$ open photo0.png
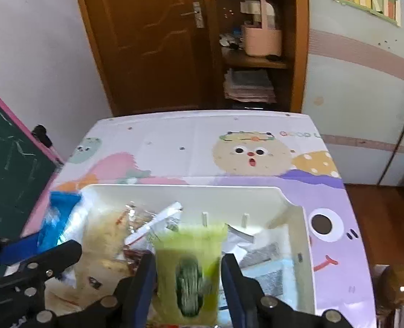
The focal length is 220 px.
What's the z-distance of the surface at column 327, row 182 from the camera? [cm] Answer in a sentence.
It's roughly 38.7 cm from the lens.

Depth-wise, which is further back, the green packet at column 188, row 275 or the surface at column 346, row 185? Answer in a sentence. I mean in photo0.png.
That's the surface at column 346, row 185.

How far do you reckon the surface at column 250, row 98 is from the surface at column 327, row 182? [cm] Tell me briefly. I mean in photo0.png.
Somewhere around 89.5 cm.

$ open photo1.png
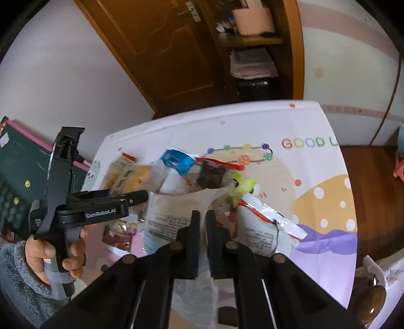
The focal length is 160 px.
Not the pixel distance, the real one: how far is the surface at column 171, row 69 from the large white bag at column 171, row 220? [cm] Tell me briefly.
About 139.1 cm, straight-line.

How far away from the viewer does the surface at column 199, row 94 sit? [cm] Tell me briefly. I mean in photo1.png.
134.9 cm, roughly.

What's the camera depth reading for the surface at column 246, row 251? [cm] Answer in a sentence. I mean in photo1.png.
It's roughly 7.4 cm from the lens.

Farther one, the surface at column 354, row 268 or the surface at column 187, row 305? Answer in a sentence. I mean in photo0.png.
The surface at column 354, row 268 is farther.

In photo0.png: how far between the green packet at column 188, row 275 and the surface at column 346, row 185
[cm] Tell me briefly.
approx 149.2 cm

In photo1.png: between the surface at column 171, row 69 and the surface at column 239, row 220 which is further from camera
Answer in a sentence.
The surface at column 171, row 69 sits farther back.

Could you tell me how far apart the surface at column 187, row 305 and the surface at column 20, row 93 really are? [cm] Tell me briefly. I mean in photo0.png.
Roughly 118.2 cm in a straight line.

